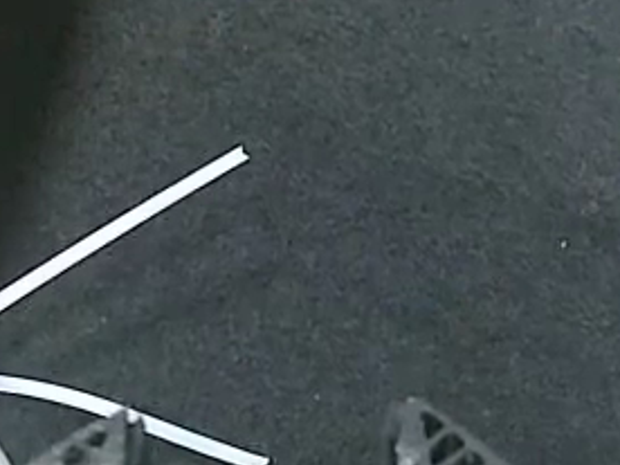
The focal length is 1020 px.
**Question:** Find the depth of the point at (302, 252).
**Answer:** 0.226 meters

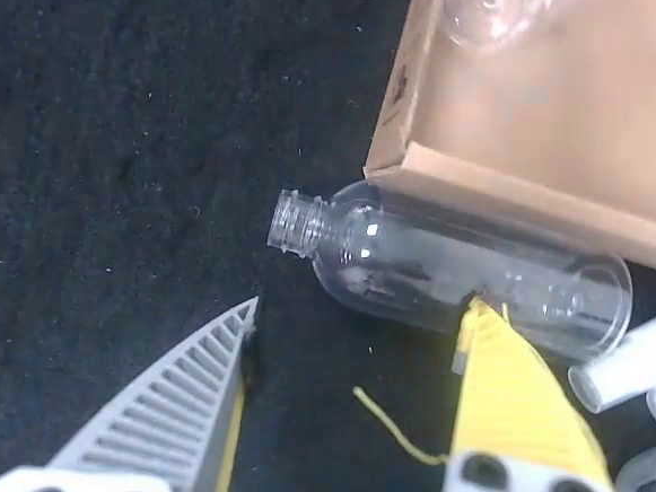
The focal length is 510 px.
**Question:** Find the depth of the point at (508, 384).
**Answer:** 0.104 meters

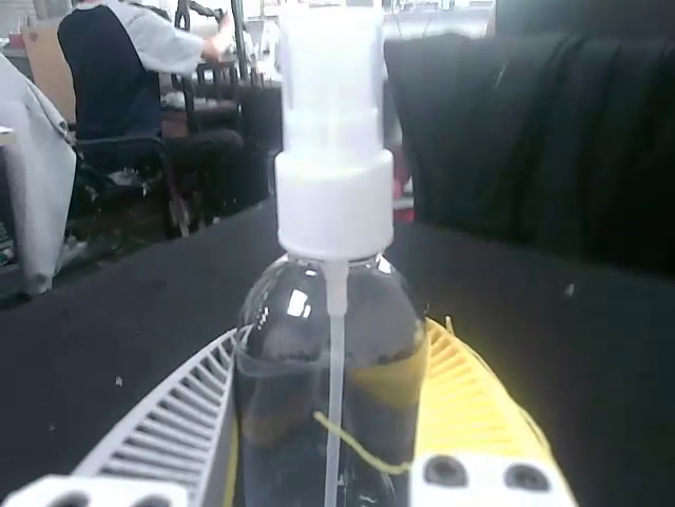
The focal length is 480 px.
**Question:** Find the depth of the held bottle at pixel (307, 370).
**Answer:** 0.093 meters

